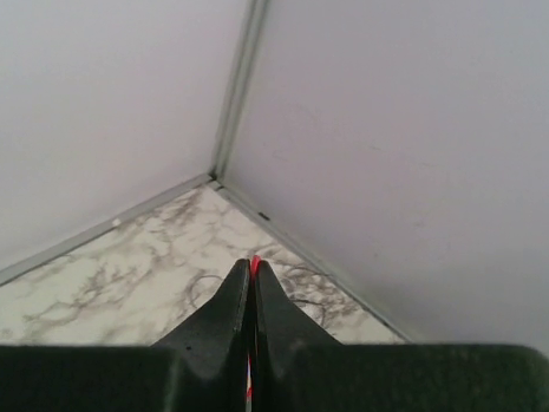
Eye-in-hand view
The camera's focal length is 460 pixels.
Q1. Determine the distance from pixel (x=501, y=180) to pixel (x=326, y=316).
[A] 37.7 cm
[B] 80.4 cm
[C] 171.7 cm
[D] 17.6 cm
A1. [A]

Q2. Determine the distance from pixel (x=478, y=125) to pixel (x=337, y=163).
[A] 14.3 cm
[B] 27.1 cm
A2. [B]

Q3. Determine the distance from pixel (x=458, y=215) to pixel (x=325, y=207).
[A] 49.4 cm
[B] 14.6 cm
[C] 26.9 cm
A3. [C]

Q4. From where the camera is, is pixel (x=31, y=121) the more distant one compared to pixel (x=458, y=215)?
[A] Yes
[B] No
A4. [B]

